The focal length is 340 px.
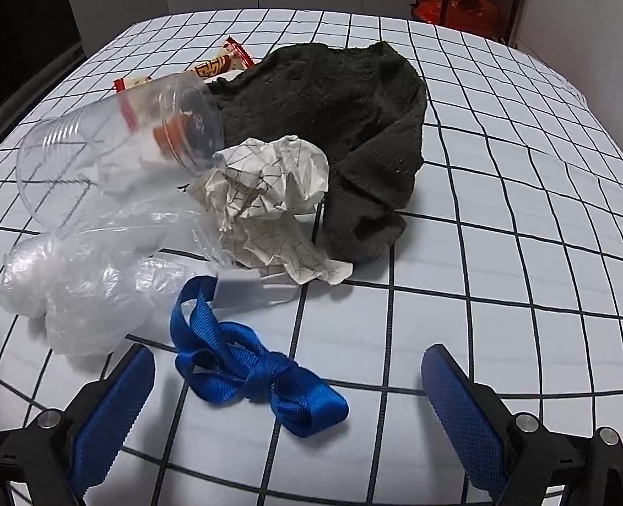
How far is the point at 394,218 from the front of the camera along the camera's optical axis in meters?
0.151

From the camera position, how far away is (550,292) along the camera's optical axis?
5.97 inches

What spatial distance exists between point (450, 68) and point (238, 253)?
1.045 ft

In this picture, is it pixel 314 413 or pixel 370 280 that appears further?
pixel 370 280

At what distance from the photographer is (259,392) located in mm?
118

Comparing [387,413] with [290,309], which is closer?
[387,413]

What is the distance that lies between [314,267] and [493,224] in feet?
0.371

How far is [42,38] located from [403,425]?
926 millimetres

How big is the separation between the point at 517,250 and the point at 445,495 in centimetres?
13.3

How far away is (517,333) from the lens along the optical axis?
0.454 feet

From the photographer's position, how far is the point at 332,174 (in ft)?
0.498

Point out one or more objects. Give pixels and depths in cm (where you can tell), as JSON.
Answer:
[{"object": "clear plastic cup", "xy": [109, 152]}, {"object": "dark cloth", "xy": [340, 123], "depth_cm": 16.2}, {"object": "clear plastic bag", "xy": [87, 284]}, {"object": "knotted blue strap", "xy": [263, 377], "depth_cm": 11.2}]

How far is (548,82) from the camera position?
1.077 ft

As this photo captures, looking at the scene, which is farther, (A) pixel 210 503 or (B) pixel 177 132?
(B) pixel 177 132

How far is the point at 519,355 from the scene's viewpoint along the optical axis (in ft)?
0.434

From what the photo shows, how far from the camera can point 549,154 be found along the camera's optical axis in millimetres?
226

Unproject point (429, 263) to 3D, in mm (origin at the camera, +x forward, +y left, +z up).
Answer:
(161, -59, -5)

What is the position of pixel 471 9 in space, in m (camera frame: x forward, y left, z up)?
(0.590, -0.396, 0.584)
